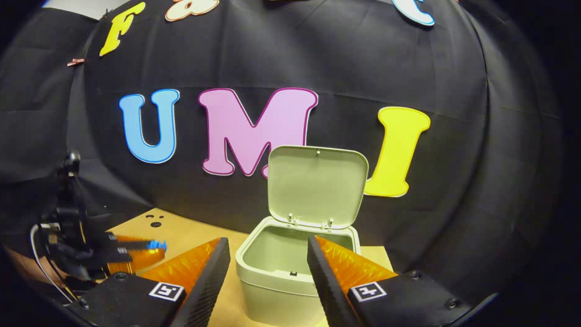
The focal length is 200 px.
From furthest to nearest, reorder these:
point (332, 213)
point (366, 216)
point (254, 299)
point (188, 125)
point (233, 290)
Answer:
point (366, 216) → point (188, 125) → point (233, 290) → point (332, 213) → point (254, 299)

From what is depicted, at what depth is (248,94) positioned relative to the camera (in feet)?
1.66

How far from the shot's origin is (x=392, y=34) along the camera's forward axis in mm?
390

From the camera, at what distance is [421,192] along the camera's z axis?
1.768 ft

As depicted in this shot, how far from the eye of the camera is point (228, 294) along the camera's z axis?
0.42 meters

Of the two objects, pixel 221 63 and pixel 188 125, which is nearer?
pixel 221 63

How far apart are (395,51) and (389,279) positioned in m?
0.59

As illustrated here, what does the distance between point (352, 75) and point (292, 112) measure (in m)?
0.20

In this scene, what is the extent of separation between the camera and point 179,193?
702mm

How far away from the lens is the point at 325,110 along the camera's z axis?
49.8 cm

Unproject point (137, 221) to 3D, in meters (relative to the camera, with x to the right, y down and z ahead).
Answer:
(-0.696, 0.320, 0.683)

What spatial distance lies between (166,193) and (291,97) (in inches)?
26.31

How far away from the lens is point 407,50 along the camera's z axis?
15.73 inches

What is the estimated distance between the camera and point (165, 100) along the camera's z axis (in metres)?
0.52

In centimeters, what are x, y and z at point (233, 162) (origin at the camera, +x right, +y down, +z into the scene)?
(-17.3, -0.2, 58.5)

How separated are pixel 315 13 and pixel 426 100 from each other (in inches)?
16.38

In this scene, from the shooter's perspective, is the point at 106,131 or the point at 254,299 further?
the point at 106,131

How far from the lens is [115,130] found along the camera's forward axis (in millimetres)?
566

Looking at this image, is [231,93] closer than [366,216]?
Yes

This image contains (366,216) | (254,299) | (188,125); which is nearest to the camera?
(254,299)

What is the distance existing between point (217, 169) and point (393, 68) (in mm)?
629

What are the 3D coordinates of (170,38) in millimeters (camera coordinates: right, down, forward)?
(-394, -489, 451)

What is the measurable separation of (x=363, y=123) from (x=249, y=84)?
0.33 meters
